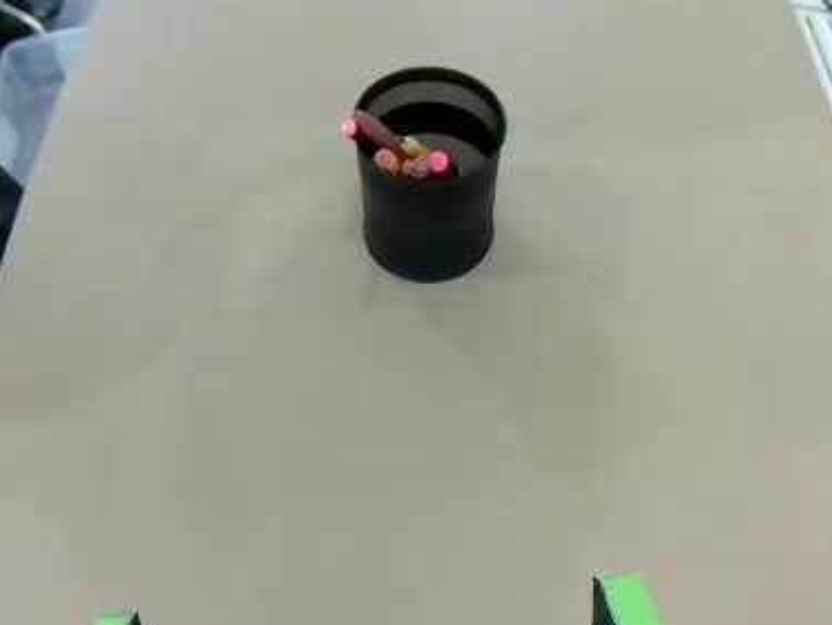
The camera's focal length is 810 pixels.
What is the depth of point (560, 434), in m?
0.443
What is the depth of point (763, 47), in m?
0.552
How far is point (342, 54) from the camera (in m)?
0.568
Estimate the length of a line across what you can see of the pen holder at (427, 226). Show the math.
True size ≈ 12.5 cm
Edges: (430, 68), (430, 280)
Size in pixels = 280 − 68 = 212 px
